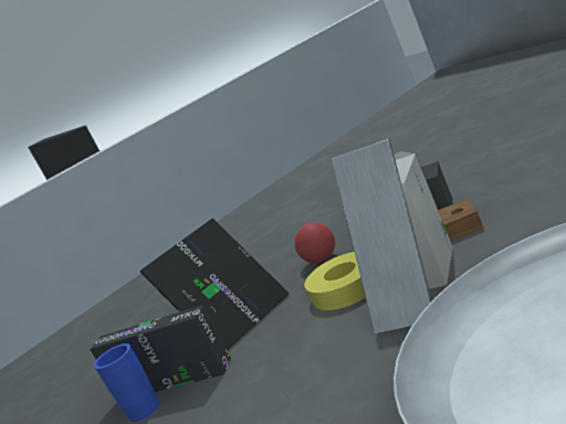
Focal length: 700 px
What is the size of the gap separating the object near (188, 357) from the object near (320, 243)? 14.6 centimetres
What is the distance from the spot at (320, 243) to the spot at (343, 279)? 9.3 centimetres
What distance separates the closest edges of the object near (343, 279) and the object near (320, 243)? 3.5 centimetres
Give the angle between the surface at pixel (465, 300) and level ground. 39°
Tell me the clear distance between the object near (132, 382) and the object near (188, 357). 0.8 centimetres
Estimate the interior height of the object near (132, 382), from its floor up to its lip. 5.3 centimetres
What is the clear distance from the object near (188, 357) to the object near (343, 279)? 8.9 centimetres
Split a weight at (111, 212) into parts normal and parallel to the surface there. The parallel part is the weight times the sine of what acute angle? 90°
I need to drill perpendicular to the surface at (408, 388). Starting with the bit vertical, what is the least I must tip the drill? 49°
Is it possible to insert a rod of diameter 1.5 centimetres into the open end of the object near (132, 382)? yes
